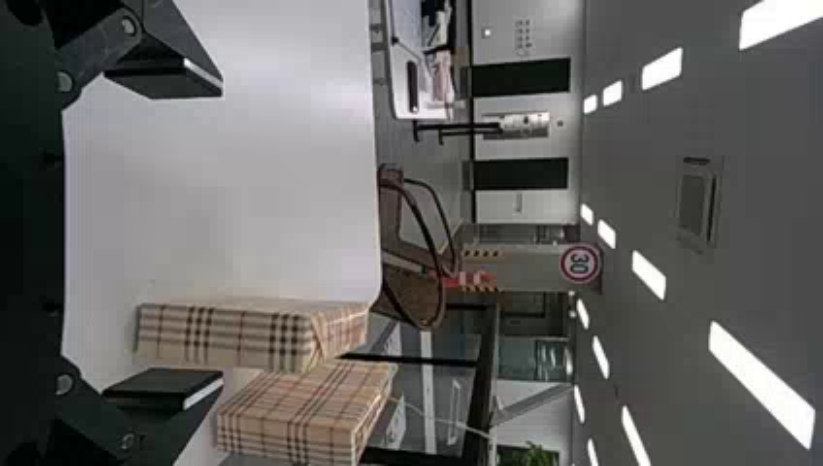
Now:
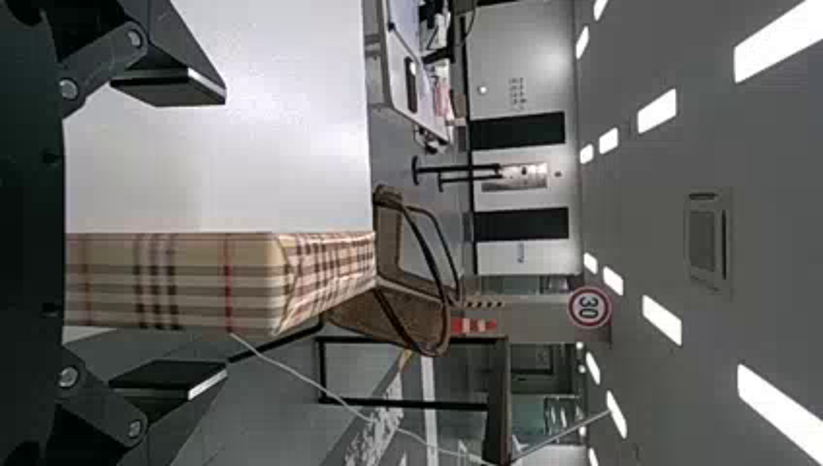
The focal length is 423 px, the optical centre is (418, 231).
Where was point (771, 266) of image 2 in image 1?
[751, 235]
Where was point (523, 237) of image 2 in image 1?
[522, 187]
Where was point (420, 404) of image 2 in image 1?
[418, 360]
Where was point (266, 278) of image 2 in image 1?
[349, 448]
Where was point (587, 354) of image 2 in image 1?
[578, 301]
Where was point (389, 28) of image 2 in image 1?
[392, 41]
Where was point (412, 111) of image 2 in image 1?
[413, 112]
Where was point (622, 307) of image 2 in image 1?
[613, 260]
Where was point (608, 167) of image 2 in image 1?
[610, 121]
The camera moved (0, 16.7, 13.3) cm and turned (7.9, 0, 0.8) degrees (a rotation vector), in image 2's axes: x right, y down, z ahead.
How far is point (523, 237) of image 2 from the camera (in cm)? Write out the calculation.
Match in image 1: (522, 187)
Lens distortion: small
Without the rotation = (522, 187) rotated by (-7.9, 0, -0.8) degrees = (521, 244)
Disparity in y = 244 − 237 = 7 px, too small to triangulate
Depth ≈ 978.9 cm
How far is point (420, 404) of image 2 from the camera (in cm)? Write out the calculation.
Match in image 1: (418, 360)
Lens distortion: small
Without the rotation = (418, 360) rotated by (-7.9, 0, -0.8) degrees = (420, 427)
Disparity in y = 427 − 404 = 23 px
Pixels from centre = 427 − 231 = 196 px
Depth = (focal length × move down − pixels from centre × move ahead) / disparity = (423 × 16.7 − 196 × 13.3) / 23 = (7064.1 − 2606.8) / 23 = 4457.3 / 23 = 193.8 cm
